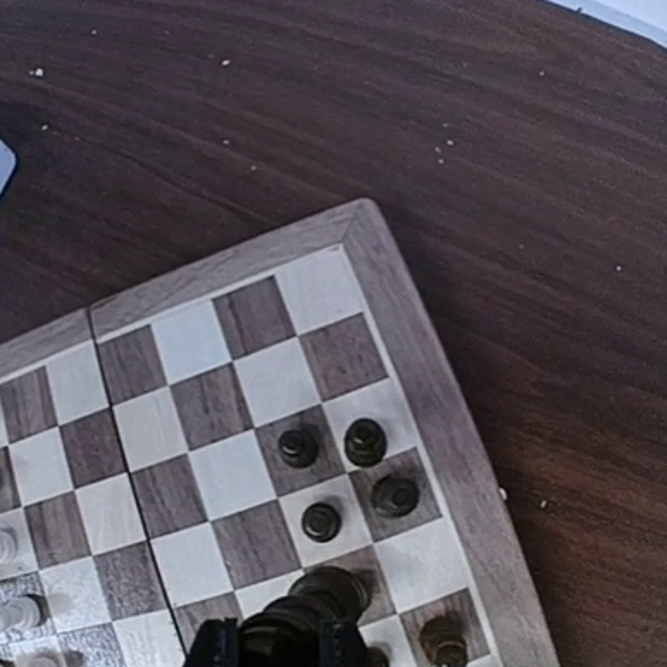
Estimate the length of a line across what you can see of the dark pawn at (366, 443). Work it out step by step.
True span ≈ 1.9 cm
Opposite edges: (366, 419), (366, 466)
Span in pixels = 466 - 419 = 47 px
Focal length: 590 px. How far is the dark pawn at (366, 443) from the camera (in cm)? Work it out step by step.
Depth = focal length * true span / span in pixels = 590 * 1.9 / 47 = 23.9 cm
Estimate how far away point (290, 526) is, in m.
0.23
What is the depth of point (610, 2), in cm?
30.0
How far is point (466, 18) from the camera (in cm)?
31.2
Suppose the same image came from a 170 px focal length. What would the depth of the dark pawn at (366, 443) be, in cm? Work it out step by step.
Depth = focal length * true span / span in pixels = 170 * 1.9 / 47 = 6.9 cm
